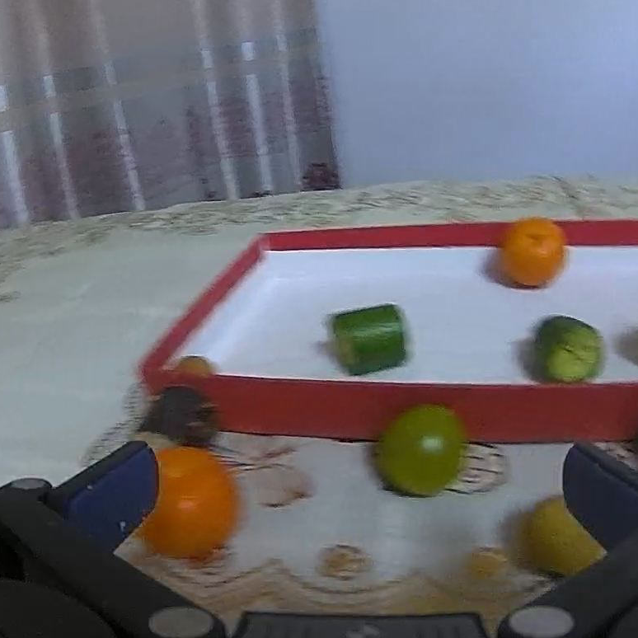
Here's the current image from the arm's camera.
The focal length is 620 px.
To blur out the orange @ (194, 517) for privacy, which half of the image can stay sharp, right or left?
right
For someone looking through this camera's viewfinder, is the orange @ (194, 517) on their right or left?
left
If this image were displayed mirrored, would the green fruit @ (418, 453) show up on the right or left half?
left
